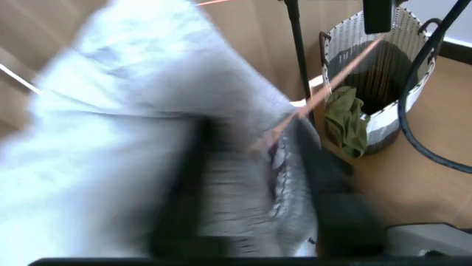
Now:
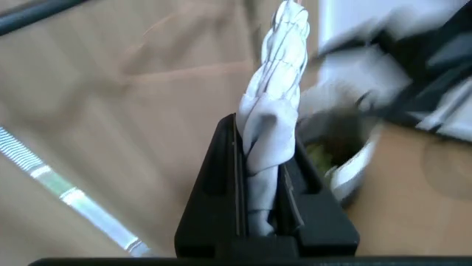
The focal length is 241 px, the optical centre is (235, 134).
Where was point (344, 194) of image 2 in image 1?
[380, 138]
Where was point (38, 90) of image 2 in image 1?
[46, 29]
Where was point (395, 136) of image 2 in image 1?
[460, 70]
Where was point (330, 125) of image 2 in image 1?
[376, 56]
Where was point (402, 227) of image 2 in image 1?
[438, 173]
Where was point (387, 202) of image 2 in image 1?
[427, 147]
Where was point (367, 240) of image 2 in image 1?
[395, 183]
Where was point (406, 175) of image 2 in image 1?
[461, 118]
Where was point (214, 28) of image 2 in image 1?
out of view
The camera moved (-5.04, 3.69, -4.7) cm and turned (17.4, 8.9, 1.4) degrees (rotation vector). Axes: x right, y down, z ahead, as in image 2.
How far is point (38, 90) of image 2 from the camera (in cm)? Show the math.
In image 1: (46, 29)
Lens distortion: small
With the camera's turn undone = (46, 29) rotated by (-17.4, -8.9, -1.4) degrees = (-5, 105)
Disparity in x = -5 − 38 = -43 px
Pixels from centre = -5 − 235 = -240 px
Depth = (focal length × move right − pixels from centre × move ahead) ÷ disparity = (241 × (-5.04) − (-240) × (-4.7)) ÷ (-43) = (-1214.64 − 1128) ÷ (-43) = -2342.64 ÷ (-43) = 54.5 cm
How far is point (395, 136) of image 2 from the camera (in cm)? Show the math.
In image 1: (460, 70)
Lens distortion: small
With the camera's turn undone = (460, 70) rotated by (-17.4, -8.9, -1.4) degrees = (392, 143)
Disparity in y = 143 − 136 = 7 px, too small to triangulate
Estimated depth ≈ 135.0 cm
